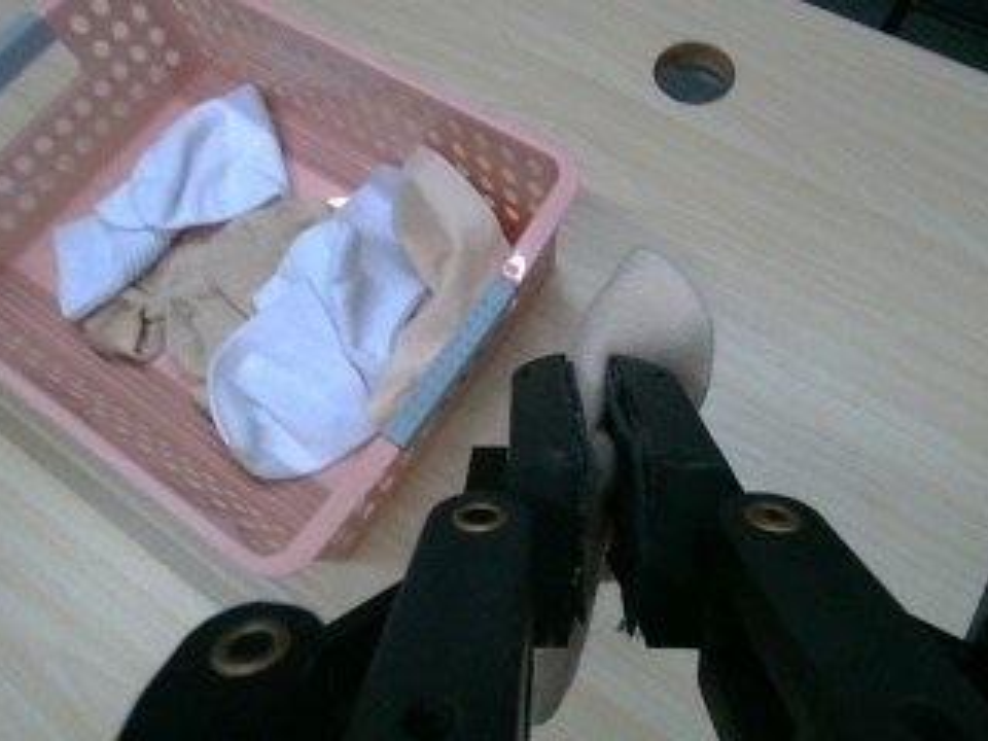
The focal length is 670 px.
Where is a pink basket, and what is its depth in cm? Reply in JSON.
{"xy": [165, 54], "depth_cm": 39.8}
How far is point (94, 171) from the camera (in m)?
0.396
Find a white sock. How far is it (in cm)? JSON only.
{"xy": [211, 171], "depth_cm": 38.0}
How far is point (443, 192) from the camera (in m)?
0.300
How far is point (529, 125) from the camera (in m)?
0.400
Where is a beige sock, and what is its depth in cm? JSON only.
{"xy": [446, 226], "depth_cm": 29.7}
